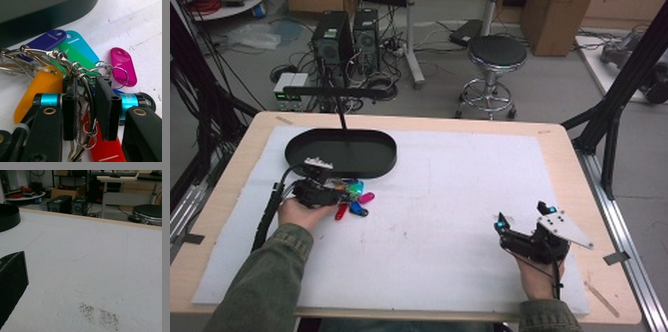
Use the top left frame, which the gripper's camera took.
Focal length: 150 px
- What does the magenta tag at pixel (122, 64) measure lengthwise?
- 40 millimetres
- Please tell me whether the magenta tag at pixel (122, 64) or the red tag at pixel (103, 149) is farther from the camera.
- the magenta tag
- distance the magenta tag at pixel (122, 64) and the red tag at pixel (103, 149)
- 79 millimetres
